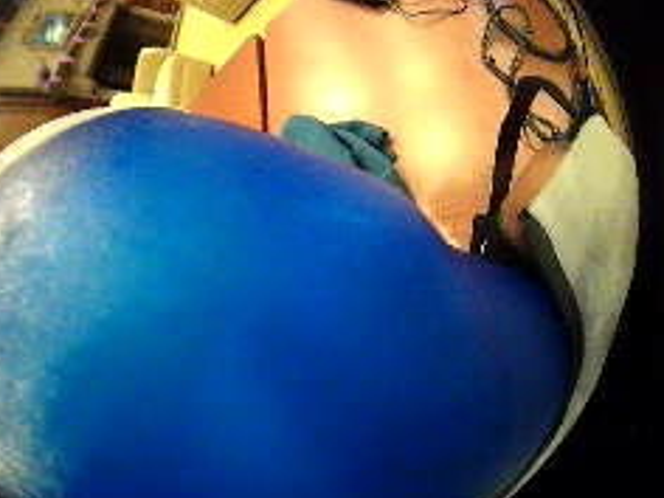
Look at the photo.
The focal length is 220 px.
i need the depth for point <277, 108>
Round it.
38 centimetres
Please identify which of point <378, 94> and point <170, 88> is nearest the camera.
point <378, 94>
How far does point <460, 144> lie from the point of view of this shot? Round it.
24 centimetres
From this vantage point, how far off is point <277, 46>? Round it.
36 centimetres
What's the distance from my viewpoint to point <443, 150>? Round it.
25 centimetres
Depth to point <353, 136>, please. Round it.
25 centimetres
Between point <443, 150> and point <277, 46>, how far is it? Round it.
44 centimetres
how far between point <277, 108> and point <378, 94>
Round it.
22 centimetres
